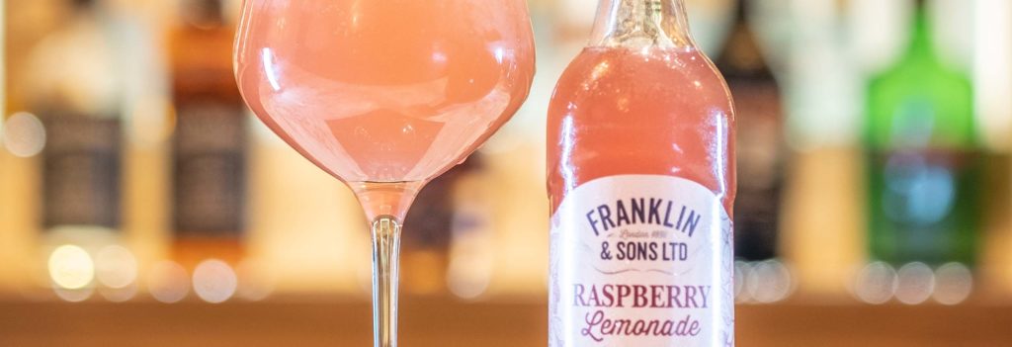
The distance from the camera to the bottle label at 210,169 is one hundred ninety-nine centimetres.
In this photo, of the spot at 336,262 and the spot at 663,21, the one closer to the camera is the spot at 663,21.
The camera is separated from the blurred bottle in background at 433,231 by one hundred ninety centimetres.
Relative to the camera, the spot at 933,11 sits at a depth of two hundred twelve centimetres.
In camera coordinates, the spot at 804,57 has a depth of two hundred eleven centimetres.
